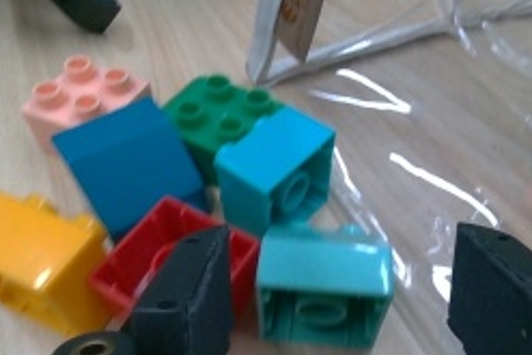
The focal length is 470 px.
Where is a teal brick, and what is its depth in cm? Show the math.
Location: (322, 285)
Edge pixels: (257, 288), (393, 288)
Size in pixels = 393 - 257 = 136 px
Real size ≈ 3.1 cm
Depth = focal length * real size / size in pixels = 470 * 3.1 / 136 = 10.7 cm
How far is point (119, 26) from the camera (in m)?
0.225
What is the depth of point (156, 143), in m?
0.135
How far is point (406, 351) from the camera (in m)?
0.131
